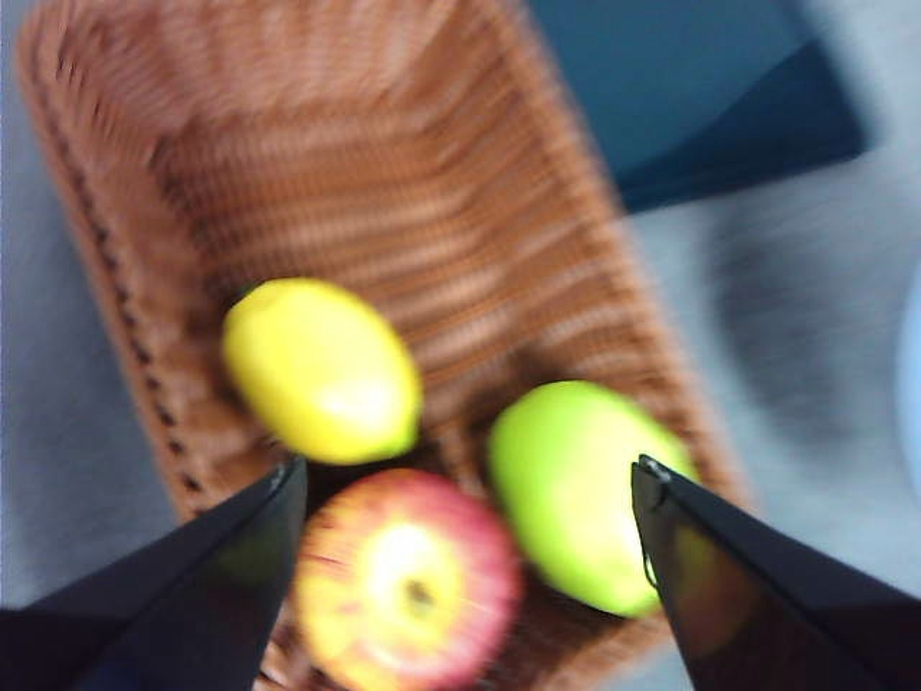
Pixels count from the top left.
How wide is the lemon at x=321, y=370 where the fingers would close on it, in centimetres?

Side to side, the width of the lemon at x=321, y=370 is about 7.9cm.

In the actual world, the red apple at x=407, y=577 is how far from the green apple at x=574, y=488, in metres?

Between the red apple at x=407, y=577 and the green apple at x=574, y=488, the distance is 0.066m.

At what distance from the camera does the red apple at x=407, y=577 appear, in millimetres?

The depth of the red apple at x=407, y=577 is 207mm.

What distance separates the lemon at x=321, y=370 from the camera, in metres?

Relative to the camera, the lemon at x=321, y=370 sits at a depth of 0.229m.

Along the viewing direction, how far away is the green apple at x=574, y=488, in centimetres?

From the viewpoint of this photo, the green apple at x=574, y=488 is 23.1cm away.

